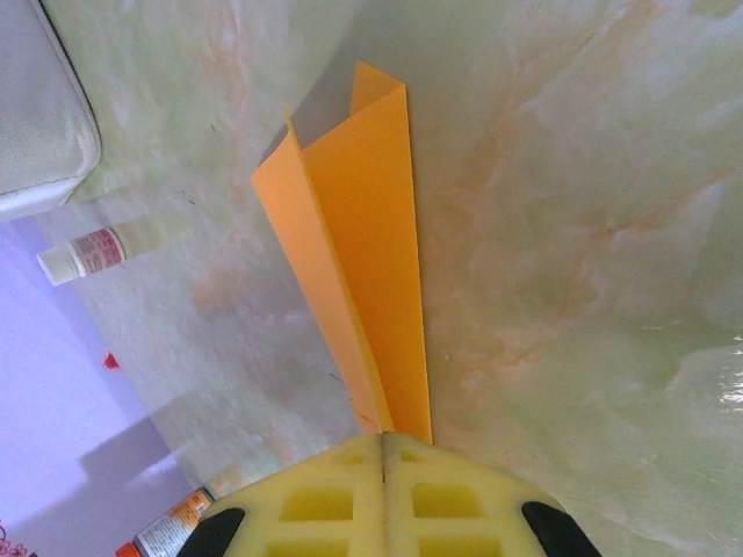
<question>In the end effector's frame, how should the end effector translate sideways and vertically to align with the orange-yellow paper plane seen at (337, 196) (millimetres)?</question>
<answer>Left by 13 mm, up by 37 mm</answer>
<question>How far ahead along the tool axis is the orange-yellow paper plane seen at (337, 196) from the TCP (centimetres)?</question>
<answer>Around 6.6 cm</answer>
